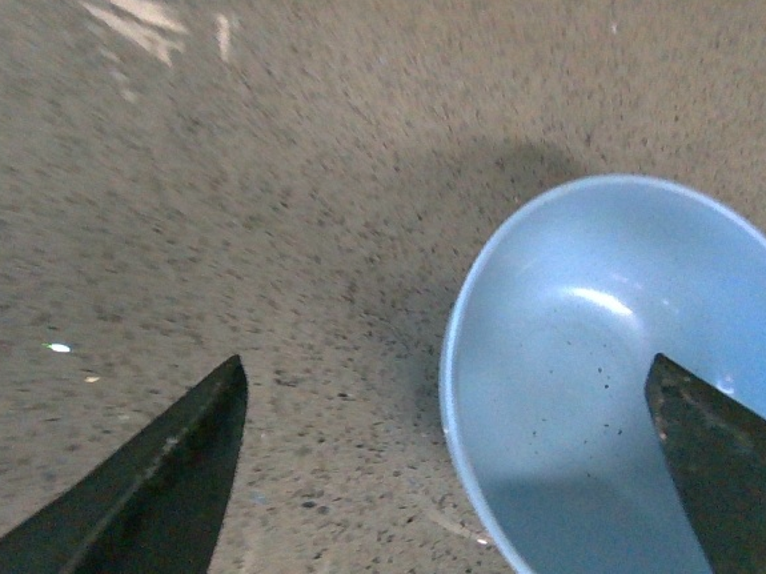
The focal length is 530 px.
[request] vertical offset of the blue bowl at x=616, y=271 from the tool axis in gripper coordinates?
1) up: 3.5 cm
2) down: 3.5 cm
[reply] 2
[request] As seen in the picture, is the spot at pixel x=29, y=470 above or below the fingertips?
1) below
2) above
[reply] 1
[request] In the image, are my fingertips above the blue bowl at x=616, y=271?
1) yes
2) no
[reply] 2
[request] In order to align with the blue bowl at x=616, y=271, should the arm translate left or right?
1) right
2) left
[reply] 1
